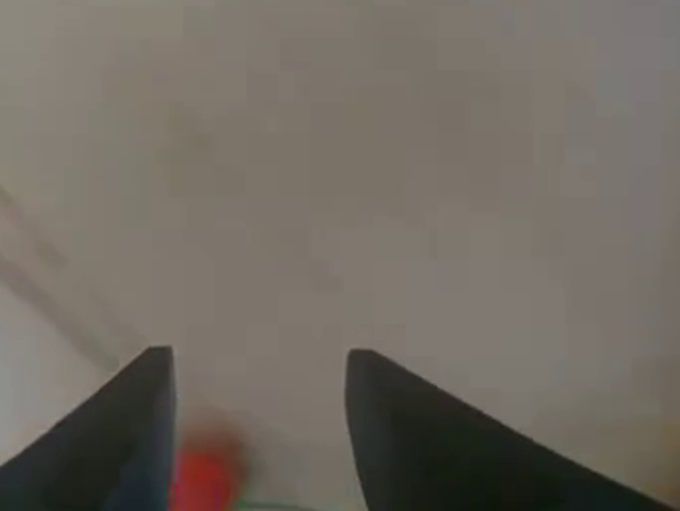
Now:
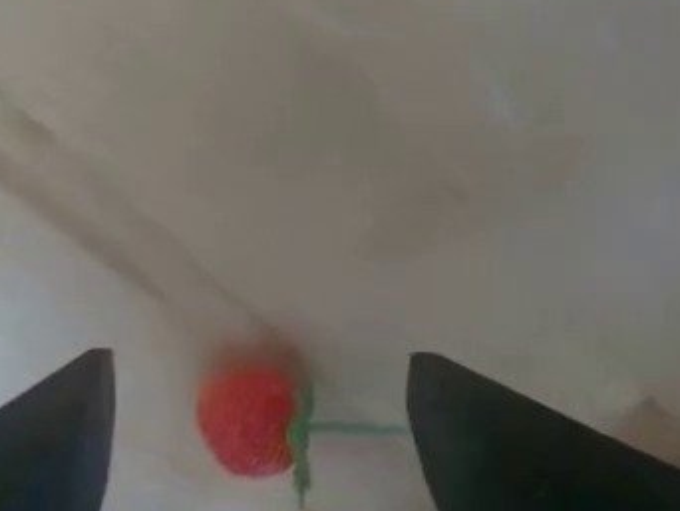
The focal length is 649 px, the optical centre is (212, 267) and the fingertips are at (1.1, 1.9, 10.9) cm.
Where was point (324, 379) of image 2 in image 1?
[266, 467]
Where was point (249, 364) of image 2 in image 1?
[200, 450]
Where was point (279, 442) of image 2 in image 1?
out of view
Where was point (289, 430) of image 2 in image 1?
[228, 507]
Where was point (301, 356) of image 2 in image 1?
[248, 448]
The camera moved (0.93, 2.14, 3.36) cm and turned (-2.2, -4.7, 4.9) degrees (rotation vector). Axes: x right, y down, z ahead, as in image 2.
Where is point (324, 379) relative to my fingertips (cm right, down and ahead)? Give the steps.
Same point in image 1: (266, 467)
Lens distortion: small
With the camera's turn undone = (266, 467) rotated by (2.2, 4.7, -4.9) degrees = (335, 435)
Shift in y = 435 - 379 = 56 px
Pixels from centre = 435 - 267 = 168 px
Depth = (focal length * move down - pixels from centre * move ahead) / shift = (649 * 2.14 - 168 * 3.36) / 56 = (1388.86 - 564.48) / 56 = 824.38 / 56 = 14.7 cm
Right of the camera = (x - centre x) * depth / focal length = (324 - 212) * 14.7 / 649 = 2.5 cm
Down from the camera = (y - centre y) * depth / focal length = (379 - 267) * 14.7 / 649 = 2.5 cm
Offset = (right, down, depth) - fingertips = (2.5, 2.5, 14.7) - (1.1, 1.9, 10.9) = (1.4, 0.6, 3.8) cm
Would closing now pinch that exact spot? no
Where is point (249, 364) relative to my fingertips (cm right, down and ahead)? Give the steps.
Same point in image 1: (200, 450)
Lens distortion: small
With the camera's turn undone = (200, 450) rotated by (2.2, 4.7, -4.9) degrees = (268, 422)
Shift in y = 422 - 364 = 58 px
Pixels from centre = 422 - 267 = 155 px
Depth = (focal length * move down - pixels from centre * move ahead) / shift = (649 * 2.14 - 155 * 3.36) / 58 = (1388.86 - 520.8) / 58 = 868.06 / 58 = 15.0 cm
Right of the camera = (x - centre x) * depth / focal length = (249 - 212) * 15.0 / 649 = 0.9 cm
Down from the camera = (y - centre y) * depth / focal length = (364 - 267) * 15.0 / 649 = 2.2 cm
Offset = (right, down, depth) - fingertips = (0.9, 2.2, 15.0) - (1.1, 1.9, 10.9) = (-0.2, 0.3, 4.1) cm
Would closing now pinch that exact spot? no
